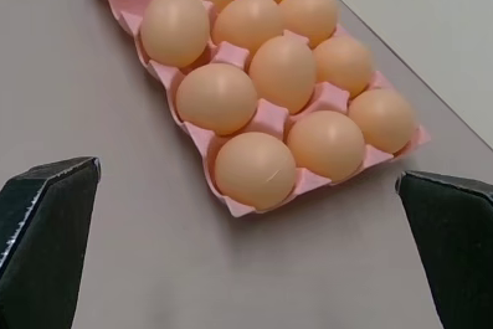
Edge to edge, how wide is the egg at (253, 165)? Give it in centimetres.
Around 3.8cm.
